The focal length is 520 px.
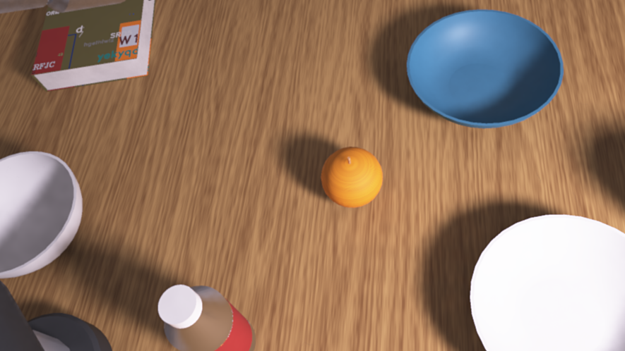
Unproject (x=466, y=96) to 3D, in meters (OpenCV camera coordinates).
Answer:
(0.180, -0.092, 0.610)

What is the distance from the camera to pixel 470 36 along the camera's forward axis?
25.01 inches

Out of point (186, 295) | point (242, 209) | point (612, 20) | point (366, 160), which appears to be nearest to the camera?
point (186, 295)

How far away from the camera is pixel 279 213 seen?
0.574 metres

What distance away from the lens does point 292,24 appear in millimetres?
712

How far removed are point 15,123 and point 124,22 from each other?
7.82 inches

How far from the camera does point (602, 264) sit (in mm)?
485

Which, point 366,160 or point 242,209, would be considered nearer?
point 366,160

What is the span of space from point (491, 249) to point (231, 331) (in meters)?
0.245

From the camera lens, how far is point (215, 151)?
24.69 inches

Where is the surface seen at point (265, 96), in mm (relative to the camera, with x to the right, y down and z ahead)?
(-59, -100, 657)

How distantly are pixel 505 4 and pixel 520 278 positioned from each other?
0.369m

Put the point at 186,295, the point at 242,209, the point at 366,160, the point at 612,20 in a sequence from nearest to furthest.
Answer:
the point at 186,295 < the point at 366,160 < the point at 242,209 < the point at 612,20

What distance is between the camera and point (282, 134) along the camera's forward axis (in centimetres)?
62.5

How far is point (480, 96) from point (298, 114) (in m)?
0.215

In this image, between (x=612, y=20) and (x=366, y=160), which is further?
(x=612, y=20)

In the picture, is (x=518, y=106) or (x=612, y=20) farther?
(x=612, y=20)

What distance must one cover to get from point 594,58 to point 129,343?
609 millimetres

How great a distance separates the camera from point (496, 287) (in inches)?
19.24

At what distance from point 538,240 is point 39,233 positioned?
53.9 centimetres

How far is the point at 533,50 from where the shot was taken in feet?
1.985

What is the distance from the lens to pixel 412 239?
53.8 centimetres

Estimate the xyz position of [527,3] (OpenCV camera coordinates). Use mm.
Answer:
(277, -222, 672)
